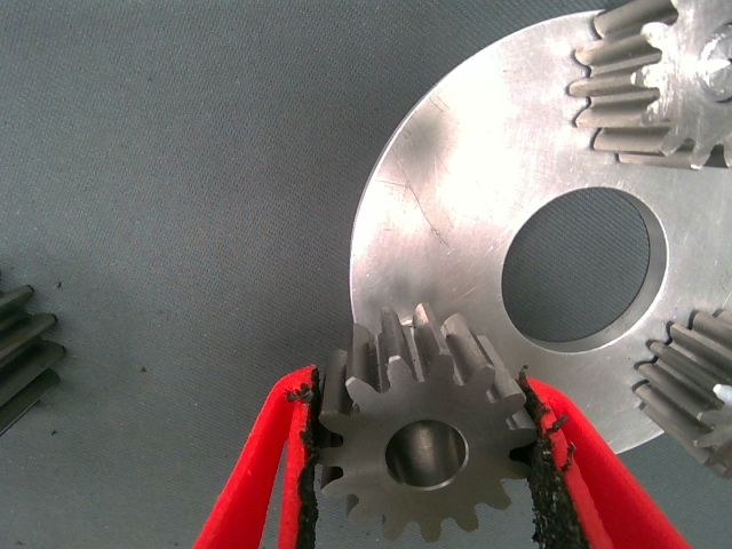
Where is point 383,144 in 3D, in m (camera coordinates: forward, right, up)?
(0.125, 0.003, 0.038)

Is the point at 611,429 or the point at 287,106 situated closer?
the point at 287,106

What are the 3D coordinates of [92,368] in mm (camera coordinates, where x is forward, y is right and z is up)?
(139, -88, -28)

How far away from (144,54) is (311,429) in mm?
104

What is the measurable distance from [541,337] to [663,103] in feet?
0.26

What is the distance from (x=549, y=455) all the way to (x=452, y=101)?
0.09 meters

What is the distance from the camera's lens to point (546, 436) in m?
0.08

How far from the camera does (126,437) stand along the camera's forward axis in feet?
0.48

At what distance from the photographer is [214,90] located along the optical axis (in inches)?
4.65

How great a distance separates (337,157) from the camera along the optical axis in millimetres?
125

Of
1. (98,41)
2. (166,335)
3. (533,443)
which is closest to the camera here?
(533,443)

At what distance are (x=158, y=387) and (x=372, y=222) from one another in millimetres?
87

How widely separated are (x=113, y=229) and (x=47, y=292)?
29mm

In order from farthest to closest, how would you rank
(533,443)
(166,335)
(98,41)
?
(166,335) → (98,41) → (533,443)

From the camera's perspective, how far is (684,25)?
92 mm

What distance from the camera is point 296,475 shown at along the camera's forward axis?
6.9 centimetres

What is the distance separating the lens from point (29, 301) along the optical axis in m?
0.13

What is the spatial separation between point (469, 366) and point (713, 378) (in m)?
0.09

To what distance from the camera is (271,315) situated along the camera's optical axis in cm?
13.8

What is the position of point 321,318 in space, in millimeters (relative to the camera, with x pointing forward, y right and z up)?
(139, -16, -12)

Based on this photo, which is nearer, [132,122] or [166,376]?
[132,122]

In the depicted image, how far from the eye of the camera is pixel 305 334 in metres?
0.14
